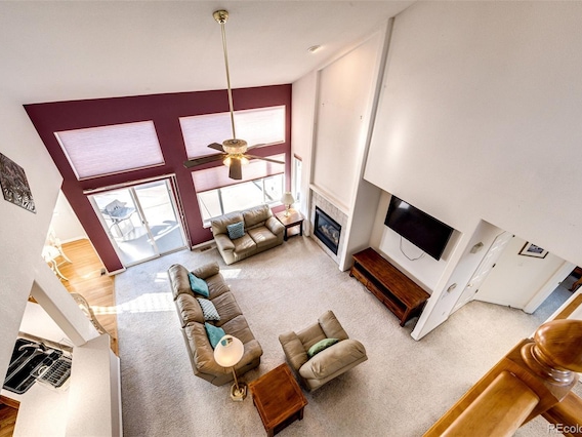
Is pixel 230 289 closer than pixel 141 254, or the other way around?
pixel 230 289

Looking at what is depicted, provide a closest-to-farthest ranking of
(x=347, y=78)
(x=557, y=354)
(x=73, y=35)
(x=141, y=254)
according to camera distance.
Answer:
(x=557, y=354) → (x=73, y=35) → (x=347, y=78) → (x=141, y=254)

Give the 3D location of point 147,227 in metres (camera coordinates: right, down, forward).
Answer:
(-3.10, 0.19, 5.58)

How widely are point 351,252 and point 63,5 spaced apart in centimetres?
514

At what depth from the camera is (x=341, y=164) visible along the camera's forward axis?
4.95 metres

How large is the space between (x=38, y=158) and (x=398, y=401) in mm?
6119

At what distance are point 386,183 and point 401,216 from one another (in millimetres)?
616

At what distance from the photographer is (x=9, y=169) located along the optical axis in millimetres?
2650

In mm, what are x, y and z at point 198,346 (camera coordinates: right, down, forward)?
(-1257, 1722, 3525)

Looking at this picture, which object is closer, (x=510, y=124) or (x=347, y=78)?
(x=510, y=124)

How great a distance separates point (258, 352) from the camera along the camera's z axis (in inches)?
149

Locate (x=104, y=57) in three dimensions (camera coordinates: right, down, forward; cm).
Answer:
(-194, -166, 268)

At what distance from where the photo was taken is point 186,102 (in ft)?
15.6

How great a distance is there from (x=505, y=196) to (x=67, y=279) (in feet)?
25.1

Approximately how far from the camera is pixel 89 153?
4.42m

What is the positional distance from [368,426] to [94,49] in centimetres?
533

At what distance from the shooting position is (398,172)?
385 centimetres

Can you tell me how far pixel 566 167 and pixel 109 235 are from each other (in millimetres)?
6741

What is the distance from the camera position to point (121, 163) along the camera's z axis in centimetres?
473

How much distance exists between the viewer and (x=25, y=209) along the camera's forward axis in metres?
2.72

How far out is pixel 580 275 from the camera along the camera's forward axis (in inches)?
212

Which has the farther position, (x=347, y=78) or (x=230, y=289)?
(x=230, y=289)

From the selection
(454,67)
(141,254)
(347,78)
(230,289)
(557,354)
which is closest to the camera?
(557,354)
